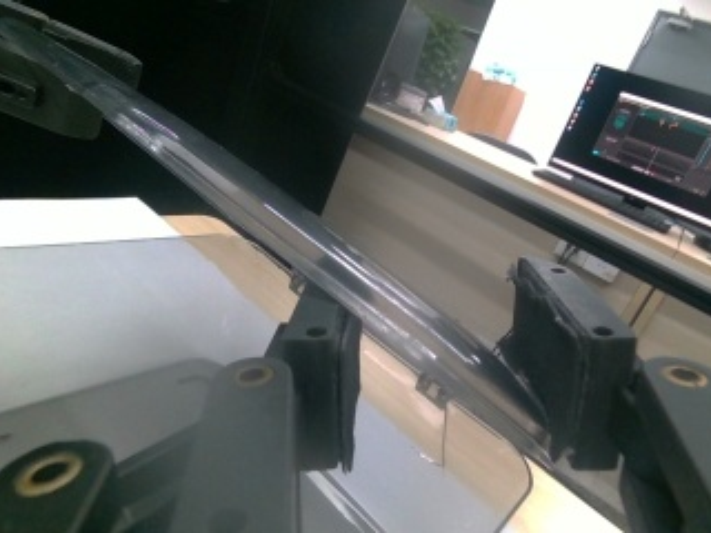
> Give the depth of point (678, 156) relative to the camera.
around 1.38 m
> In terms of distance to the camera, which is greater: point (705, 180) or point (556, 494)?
point (705, 180)
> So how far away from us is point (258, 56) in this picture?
around 1.37 m
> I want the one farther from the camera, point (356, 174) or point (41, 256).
point (356, 174)
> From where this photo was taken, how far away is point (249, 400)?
around 0.06 m
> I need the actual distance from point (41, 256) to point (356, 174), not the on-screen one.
around 1.50 m
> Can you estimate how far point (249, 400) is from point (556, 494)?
around 0.39 m
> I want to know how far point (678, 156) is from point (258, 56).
around 1.28 m
